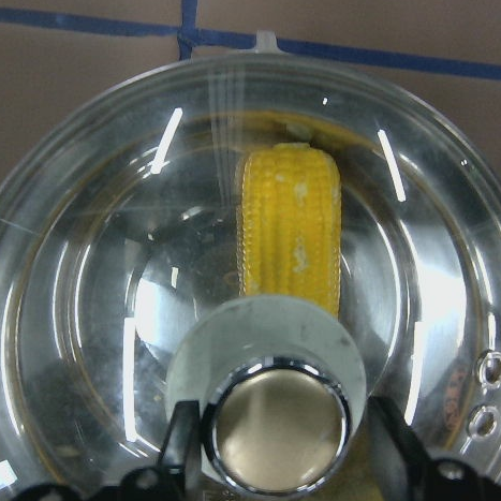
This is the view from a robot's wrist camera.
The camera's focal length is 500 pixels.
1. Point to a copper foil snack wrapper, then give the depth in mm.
no copper foil snack wrapper in view
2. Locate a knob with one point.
[275, 439]
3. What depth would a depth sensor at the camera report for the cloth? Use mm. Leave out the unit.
no cloth visible
